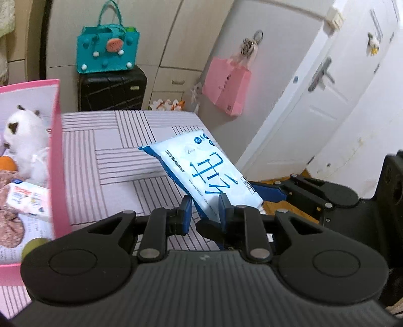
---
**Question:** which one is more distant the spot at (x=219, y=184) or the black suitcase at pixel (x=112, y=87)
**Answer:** The black suitcase at pixel (x=112, y=87).

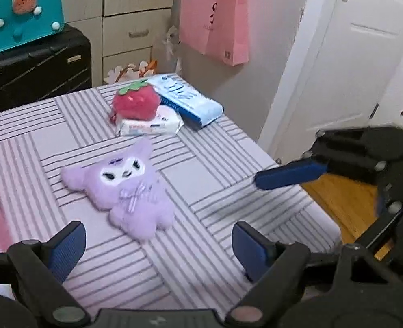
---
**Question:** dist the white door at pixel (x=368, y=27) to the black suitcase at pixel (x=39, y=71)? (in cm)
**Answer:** 117.4 centimetres.

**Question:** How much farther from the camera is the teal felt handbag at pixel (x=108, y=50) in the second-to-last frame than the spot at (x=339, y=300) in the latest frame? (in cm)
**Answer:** 56.6 centimetres.

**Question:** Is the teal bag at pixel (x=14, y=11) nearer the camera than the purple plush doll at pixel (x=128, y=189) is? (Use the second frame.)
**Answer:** No.

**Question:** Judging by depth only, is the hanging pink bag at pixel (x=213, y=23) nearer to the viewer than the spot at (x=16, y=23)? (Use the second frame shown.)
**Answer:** No.

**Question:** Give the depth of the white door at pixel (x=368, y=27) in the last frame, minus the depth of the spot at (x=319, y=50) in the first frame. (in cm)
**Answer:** 32.7 centimetres.

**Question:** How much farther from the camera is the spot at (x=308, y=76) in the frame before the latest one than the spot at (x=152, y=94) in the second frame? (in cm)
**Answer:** 36.8 centimetres.

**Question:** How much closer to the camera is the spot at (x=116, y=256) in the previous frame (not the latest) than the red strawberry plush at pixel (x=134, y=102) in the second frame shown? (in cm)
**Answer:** 30.1 centimetres.

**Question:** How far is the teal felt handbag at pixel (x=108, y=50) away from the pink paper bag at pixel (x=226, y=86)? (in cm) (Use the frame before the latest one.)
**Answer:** 63.3 centimetres.

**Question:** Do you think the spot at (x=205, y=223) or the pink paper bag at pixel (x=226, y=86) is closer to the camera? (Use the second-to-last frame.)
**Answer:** The spot at (x=205, y=223).

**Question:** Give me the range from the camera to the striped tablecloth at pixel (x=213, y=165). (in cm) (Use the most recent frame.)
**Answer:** 37.5 centimetres.

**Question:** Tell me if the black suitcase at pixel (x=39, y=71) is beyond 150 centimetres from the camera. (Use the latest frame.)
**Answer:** No.

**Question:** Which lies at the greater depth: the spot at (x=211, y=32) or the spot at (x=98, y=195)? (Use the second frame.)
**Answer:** The spot at (x=211, y=32).

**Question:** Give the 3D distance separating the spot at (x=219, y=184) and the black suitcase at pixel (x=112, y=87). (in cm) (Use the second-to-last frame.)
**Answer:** 79.5 centimetres.

